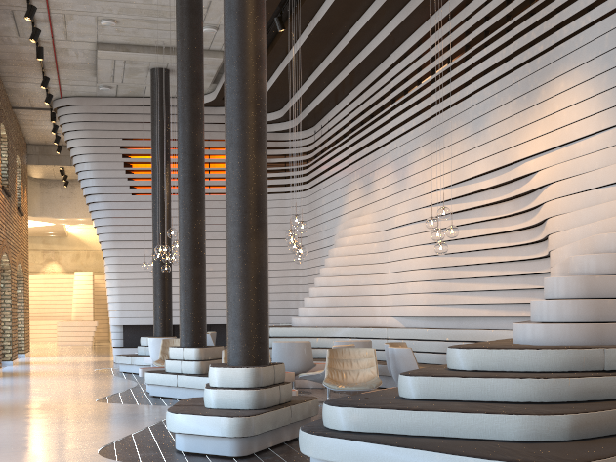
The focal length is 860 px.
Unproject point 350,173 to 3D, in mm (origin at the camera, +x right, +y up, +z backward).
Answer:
(817, 1077, -16492)

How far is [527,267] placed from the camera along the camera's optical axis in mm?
10784

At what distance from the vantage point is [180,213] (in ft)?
39.2

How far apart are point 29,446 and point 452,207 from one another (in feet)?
21.7

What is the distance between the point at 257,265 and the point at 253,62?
1775mm

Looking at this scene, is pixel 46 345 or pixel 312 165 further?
pixel 46 345

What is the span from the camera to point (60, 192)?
3223 centimetres

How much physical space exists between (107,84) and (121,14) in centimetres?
457

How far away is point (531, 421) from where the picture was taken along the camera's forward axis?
5106 mm

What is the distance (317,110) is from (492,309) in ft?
26.6

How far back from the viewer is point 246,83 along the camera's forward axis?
7682 mm

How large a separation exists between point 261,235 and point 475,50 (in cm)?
507

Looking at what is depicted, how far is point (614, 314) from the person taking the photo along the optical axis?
637 centimetres

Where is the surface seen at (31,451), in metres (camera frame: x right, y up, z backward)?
(-2.38, -1.90, -7.29)

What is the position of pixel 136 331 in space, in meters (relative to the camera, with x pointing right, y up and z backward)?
(-4.15, -2.43, -20.71)

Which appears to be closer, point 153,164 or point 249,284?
point 249,284

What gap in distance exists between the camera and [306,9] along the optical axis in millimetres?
13990

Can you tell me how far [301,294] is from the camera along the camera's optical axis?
64.9 feet

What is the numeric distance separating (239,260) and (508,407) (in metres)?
2.96

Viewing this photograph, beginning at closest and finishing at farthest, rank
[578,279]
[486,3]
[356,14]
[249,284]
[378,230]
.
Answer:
[578,279], [249,284], [486,3], [356,14], [378,230]

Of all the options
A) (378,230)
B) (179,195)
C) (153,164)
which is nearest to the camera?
(179,195)

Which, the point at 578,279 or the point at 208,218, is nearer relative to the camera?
the point at 578,279

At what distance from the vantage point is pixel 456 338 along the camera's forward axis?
12.2 m
